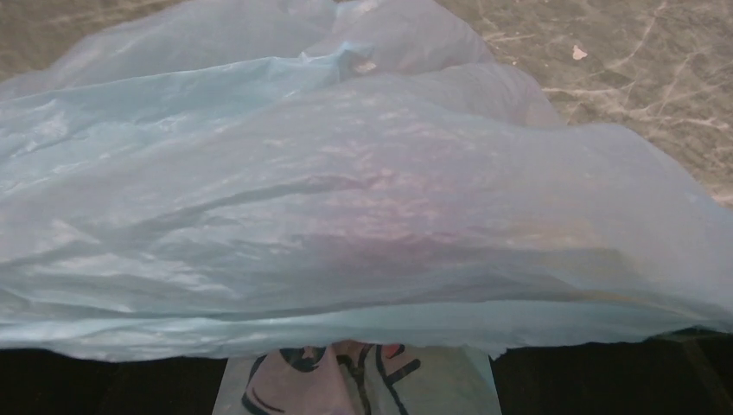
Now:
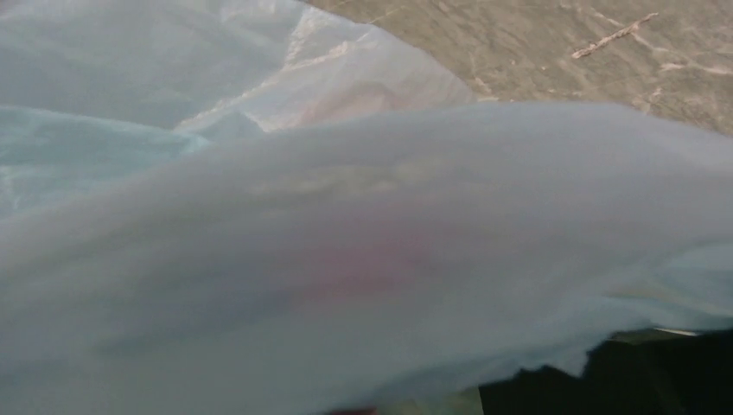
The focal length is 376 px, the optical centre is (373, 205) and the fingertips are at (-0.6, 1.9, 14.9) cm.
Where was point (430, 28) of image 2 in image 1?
out of view
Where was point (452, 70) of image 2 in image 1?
[462, 16]
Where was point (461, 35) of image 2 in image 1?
out of view
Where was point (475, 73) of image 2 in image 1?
[483, 15]
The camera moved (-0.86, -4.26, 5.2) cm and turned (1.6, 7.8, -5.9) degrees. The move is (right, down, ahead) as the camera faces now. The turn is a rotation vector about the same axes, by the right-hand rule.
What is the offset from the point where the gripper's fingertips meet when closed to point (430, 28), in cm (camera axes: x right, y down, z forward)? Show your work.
Same point in image 1: out of view, so can't triangulate
Depth by eye ≈ 25.3 cm
Right of the camera = (x - centre x) × depth / focal length = (430 - 373) × 25.3 / 376 = 3.8 cm
Down from the camera = (y - centre y) × depth / focal length = (28 - 205) × 25.3 / 376 = -11.9 cm
From the fingertips = (right, down, depth) - fingertips = (3.8, -11.9, 25.3) - (-0.6, 1.9, 14.9) = (4.4, -13.8, 10.4) cm
Between the fingers? no
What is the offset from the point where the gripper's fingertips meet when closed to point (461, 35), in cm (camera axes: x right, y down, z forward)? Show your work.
Same point in image 1: out of view, so can't triangulate
Depth by eye ≈ 25.5 cm
Right of the camera = (x - centre x) × depth / focal length = (461 - 373) × 25.5 / 376 = 6.0 cm
Down from the camera = (y - centre y) × depth / focal length = (35 - 205) × 25.5 / 376 = -11.5 cm
From the fingertips = (right, down, depth) - fingertips = (6.0, -11.5, 25.5) - (-0.6, 1.9, 14.9) = (6.6, -13.4, 10.6) cm
Between the fingers? no
